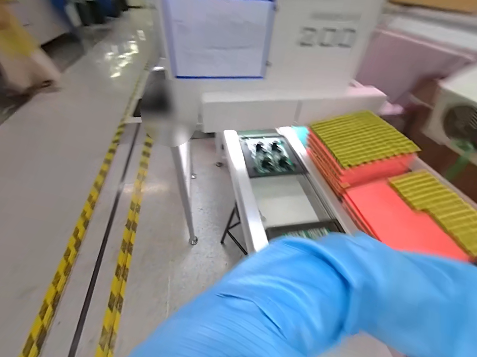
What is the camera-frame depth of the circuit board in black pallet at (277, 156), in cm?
89.8
